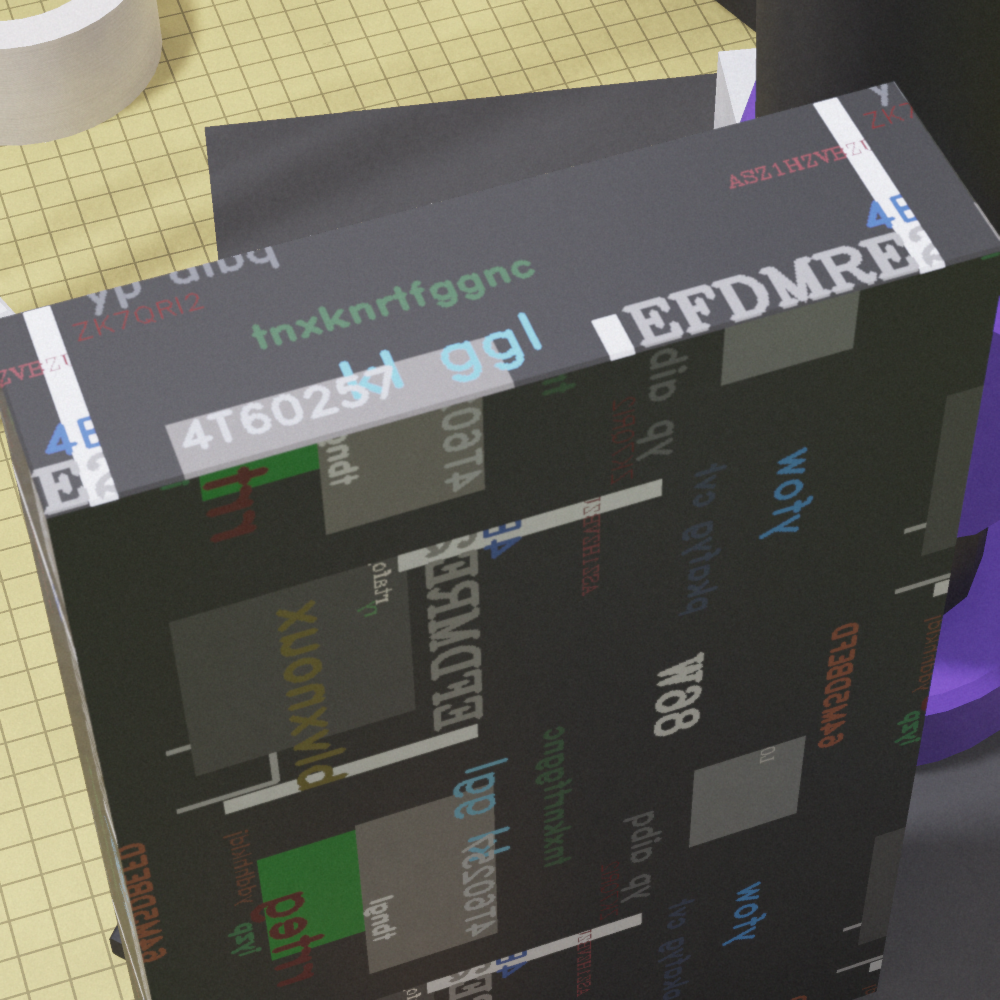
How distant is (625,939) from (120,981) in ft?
0.560

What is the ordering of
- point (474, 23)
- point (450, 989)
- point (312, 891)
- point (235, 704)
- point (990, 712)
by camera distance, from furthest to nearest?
1. point (474, 23)
2. point (990, 712)
3. point (450, 989)
4. point (312, 891)
5. point (235, 704)

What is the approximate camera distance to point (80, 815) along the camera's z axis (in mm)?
870

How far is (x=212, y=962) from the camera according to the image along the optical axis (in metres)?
0.685

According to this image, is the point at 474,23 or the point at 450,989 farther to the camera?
the point at 474,23

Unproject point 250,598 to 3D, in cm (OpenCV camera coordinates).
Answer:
(-5.2, 2.1, 58.5)

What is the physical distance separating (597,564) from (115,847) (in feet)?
0.432

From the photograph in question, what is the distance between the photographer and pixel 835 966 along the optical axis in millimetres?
804

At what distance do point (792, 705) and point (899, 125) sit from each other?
0.156 m

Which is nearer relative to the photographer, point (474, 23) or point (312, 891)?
point (312, 891)

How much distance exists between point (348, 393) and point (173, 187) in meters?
0.504

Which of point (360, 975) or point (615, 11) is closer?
point (360, 975)

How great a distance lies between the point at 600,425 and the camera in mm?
583

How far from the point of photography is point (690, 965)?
0.772 meters

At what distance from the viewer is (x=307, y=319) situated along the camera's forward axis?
1.890 feet

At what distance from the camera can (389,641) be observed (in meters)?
0.613

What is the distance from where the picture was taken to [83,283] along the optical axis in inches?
40.07

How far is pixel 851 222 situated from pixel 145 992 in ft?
0.895

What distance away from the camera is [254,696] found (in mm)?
610

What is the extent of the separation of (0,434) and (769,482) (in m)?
0.423

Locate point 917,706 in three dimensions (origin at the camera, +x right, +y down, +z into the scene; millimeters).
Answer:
(106, 53, 712)

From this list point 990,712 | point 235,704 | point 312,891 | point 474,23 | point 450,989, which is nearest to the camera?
point 235,704

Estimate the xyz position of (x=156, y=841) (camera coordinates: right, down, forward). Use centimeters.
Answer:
(-7.8, 7.8, 63.8)
